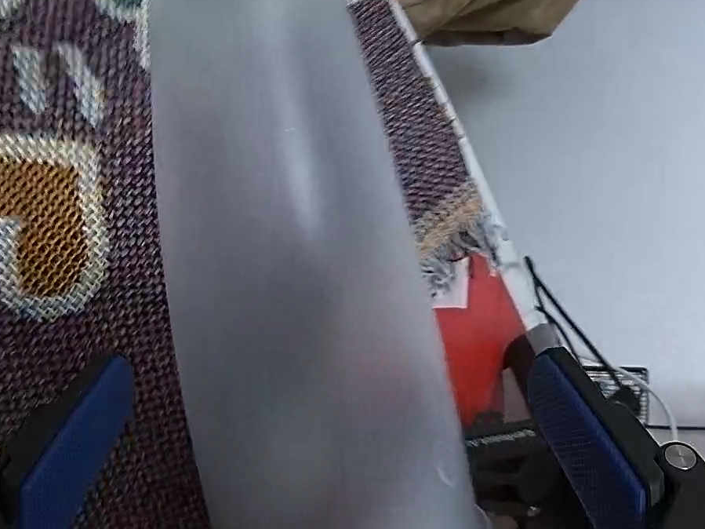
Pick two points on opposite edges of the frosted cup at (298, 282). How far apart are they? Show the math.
Real size ≈ 6.4 cm
Edge pixels: (170, 317), (418, 251)
Size in pixels = √((418 - 170)² + (317 - 251)²) = 257 px
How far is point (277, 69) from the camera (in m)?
0.113
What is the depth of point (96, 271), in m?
0.123
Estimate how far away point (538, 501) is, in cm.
16.7
